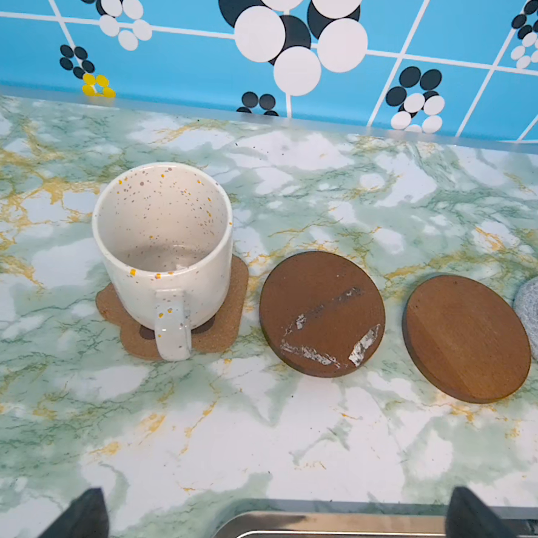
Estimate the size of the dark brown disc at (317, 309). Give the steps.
True size ≈ 10.7 cm
Edge pixels: (279, 263), (362, 363)
Size in pixels = √((362 − 279)² + (363 − 263)²) = 130 px
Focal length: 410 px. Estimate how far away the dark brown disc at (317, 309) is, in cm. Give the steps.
Distance from the camera = focal length × true size ÷ size in pixels = 410 × 10.7 ÷ 130 = 33.7 cm
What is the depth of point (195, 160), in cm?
43.8
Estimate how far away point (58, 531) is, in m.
0.076
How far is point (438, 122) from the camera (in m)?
0.527
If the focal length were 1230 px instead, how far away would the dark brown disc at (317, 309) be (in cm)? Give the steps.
Distance from the camera = focal length × true size ÷ size in pixels = 1230 × 10.7 ÷ 130 = 101.2 cm
